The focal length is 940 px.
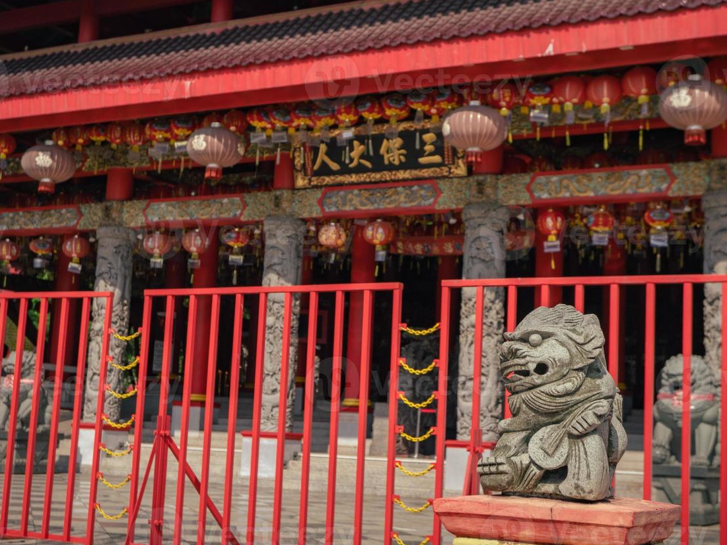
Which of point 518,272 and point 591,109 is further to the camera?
point 518,272

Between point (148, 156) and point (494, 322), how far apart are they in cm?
461

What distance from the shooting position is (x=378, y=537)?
21.8ft

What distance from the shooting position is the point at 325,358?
1637cm

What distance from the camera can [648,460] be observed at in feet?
12.8

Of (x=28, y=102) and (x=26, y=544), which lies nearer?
(x=26, y=544)

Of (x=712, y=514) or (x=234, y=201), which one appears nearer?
(x=712, y=514)

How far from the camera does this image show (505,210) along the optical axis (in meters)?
9.34

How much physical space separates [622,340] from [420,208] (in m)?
4.98

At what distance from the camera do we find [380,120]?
9774 millimetres

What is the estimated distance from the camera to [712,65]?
7.33 m

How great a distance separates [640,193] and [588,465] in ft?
20.5

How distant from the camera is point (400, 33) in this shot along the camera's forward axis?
8.28 meters

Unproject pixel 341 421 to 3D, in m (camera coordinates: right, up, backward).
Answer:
(-0.27, -1.81, -11.37)

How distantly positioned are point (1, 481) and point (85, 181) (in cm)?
480

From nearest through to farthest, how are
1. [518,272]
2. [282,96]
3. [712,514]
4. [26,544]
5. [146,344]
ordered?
[146,344] → [26,544] → [712,514] → [282,96] → [518,272]

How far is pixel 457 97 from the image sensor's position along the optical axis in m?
8.51

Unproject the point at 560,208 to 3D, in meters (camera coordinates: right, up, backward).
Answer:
(2.01, 0.65, -9.48)

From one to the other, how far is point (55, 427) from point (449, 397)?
31.6 ft

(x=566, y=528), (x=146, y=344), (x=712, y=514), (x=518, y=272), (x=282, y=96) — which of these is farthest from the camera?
(x=518, y=272)

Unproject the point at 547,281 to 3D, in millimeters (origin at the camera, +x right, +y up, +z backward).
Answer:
(855, -41, -4333)

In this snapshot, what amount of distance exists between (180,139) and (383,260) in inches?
105

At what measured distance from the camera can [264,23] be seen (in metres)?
10.3
